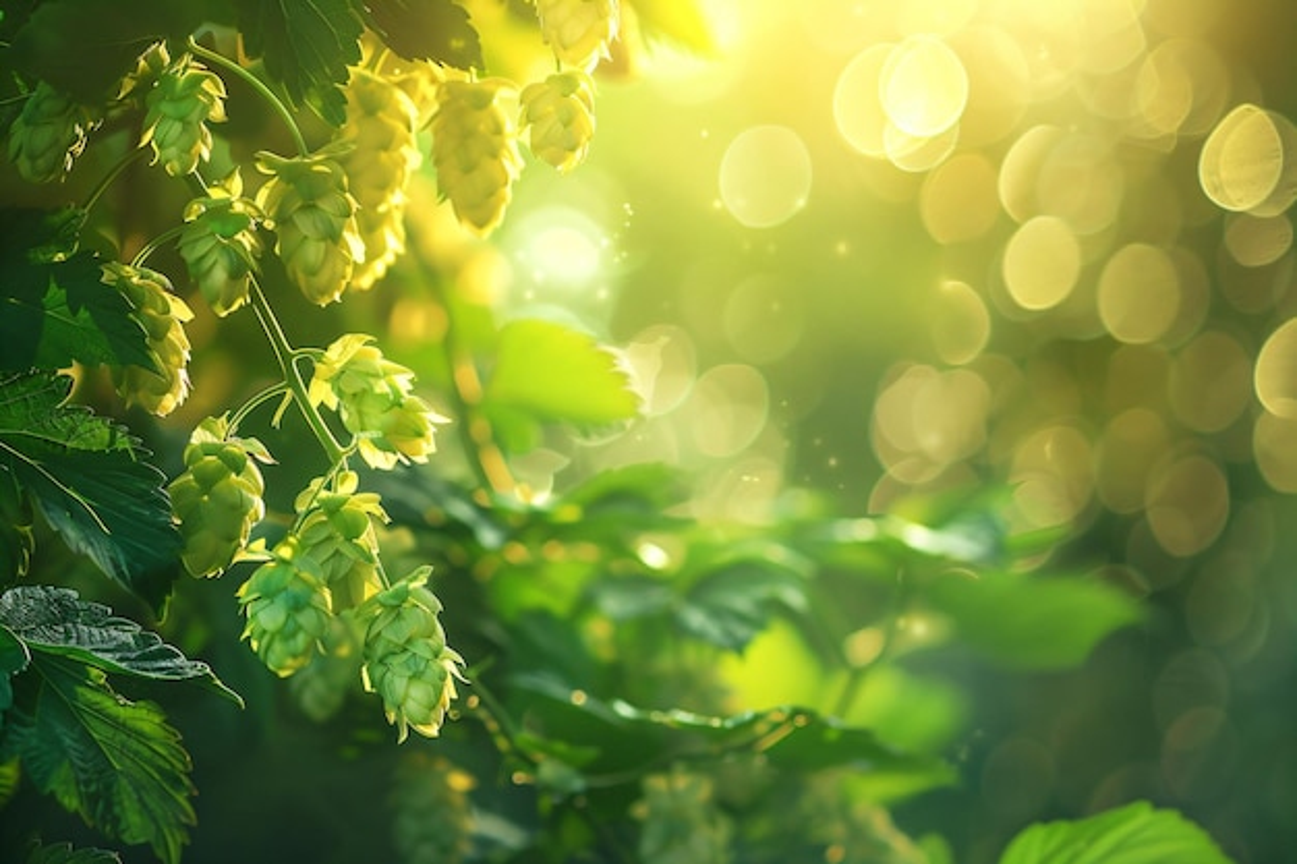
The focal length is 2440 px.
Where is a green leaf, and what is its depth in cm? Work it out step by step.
Position in the image: (701, 736)
Opposite edges: (523, 715), (949, 773)
Span in pixels = √((949 − 523)² + (773 − 715)²) = 430 px
Real span ≈ 12.3 cm
Depth = focal length × real span ÷ span in pixels = 2440 × 12.3 ÷ 430 = 69.8 cm
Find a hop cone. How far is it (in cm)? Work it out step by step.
Position in the image: (378, 168)
Opposite edges: (376, 75), (380, 278)
Span in pixels = √((380 − 376)² + (278 − 75)²) = 203 px
Real span ≈ 4.5 cm
Depth = focal length × real span ÷ span in pixels = 2440 × 4.5 ÷ 203 = 54.1 cm
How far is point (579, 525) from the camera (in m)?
0.74
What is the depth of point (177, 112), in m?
0.48
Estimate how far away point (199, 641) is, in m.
0.65
